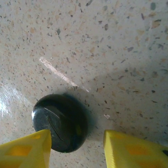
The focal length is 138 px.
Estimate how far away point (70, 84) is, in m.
0.107
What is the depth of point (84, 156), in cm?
12.3
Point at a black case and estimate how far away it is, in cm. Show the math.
Pixel: (60, 122)
Opposite edges: (40, 99), (82, 143)
Apparent size = sqrt((82 - 40)^2 + (143 - 99)^2) = 61 px
True size: about 4.6 cm
Distance from the camera = focal length * true size / apparent size = 138 * 4.6 / 61 = 10.4 cm
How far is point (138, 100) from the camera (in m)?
0.083
